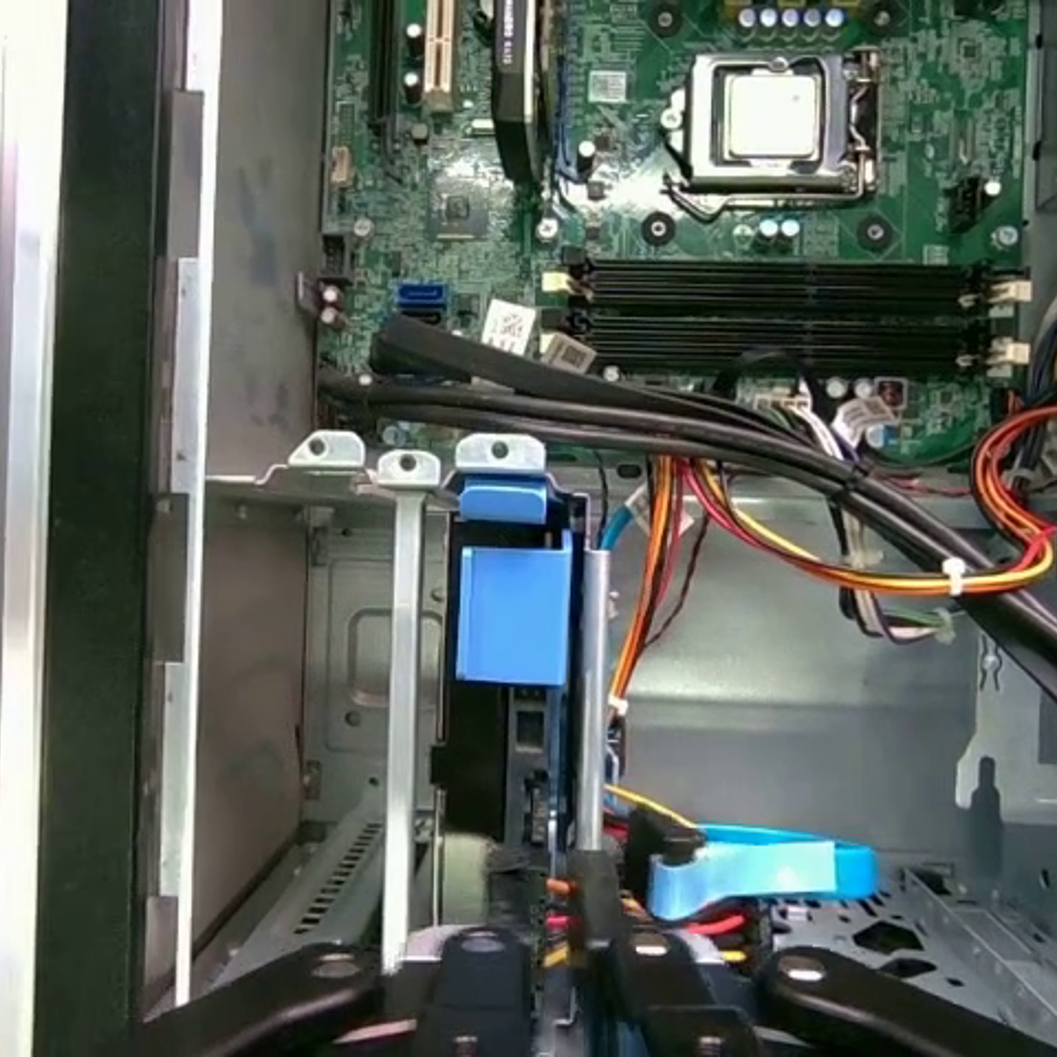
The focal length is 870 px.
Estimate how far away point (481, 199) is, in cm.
30.9
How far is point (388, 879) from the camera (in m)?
0.173
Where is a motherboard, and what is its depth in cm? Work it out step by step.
Position in the image: (727, 197)
Opposite edges: (325, 212), (1024, 233)
Apparent span = √((1024 − 325)² + (233 − 212)²) = 699 px
Actual span ≈ 24.3 cm
Distance = focal length × actual span ÷ apparent span = 870 × 24.3 ÷ 699 = 30.2 cm
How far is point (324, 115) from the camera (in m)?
0.316
